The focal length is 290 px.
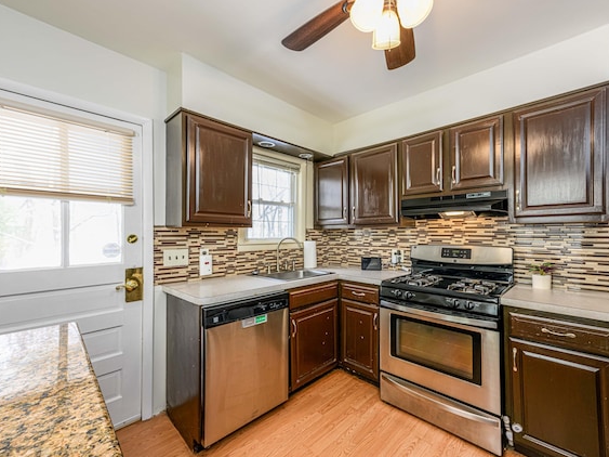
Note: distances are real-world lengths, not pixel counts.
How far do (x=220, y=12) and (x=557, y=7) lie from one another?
1912 millimetres

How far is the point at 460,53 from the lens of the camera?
198 centimetres

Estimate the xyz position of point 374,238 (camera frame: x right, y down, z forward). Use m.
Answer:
(0.76, 0.11, 3.06)

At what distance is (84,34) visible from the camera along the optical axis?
1.89 metres

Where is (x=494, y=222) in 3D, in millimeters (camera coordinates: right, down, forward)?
(1548, -48, 2244)

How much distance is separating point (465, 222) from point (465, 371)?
47.3 inches

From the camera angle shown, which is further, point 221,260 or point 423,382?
point 221,260

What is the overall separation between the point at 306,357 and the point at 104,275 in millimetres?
1576

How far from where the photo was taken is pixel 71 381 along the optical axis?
0.81 m

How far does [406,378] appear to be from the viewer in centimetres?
207

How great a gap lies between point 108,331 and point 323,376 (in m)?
1.70

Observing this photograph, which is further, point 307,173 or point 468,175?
point 307,173

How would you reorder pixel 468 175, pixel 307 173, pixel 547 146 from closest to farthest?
pixel 547 146 < pixel 468 175 < pixel 307 173

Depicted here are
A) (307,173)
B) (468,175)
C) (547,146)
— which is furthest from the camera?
(307,173)

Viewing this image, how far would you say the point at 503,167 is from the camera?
197cm

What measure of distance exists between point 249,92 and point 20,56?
138 cm

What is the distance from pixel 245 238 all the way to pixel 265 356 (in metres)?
1.10

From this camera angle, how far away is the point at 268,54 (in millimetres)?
2058

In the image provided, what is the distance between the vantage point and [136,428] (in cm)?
203

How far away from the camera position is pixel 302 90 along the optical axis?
2562mm

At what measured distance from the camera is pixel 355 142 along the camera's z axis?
10.2 ft

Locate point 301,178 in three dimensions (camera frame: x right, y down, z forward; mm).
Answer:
(-27, -573, 3286)

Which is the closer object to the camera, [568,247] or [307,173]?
[568,247]
